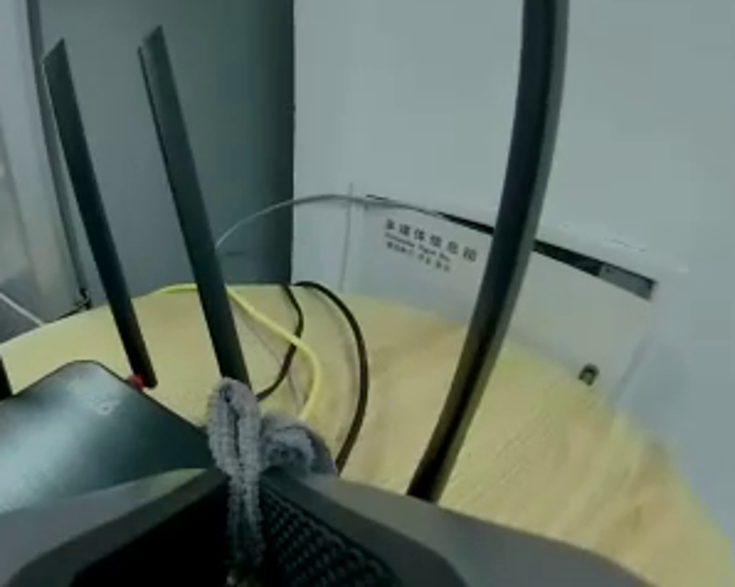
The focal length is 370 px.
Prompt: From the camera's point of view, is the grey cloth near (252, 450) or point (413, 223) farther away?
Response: point (413, 223)

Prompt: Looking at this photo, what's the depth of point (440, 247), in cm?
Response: 36.5 centimetres

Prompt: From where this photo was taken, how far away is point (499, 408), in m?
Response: 0.259 metres

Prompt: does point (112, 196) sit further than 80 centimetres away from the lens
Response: nope

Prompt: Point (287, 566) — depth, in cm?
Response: 8.5 centimetres

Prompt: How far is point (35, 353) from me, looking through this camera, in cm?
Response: 21.5 centimetres

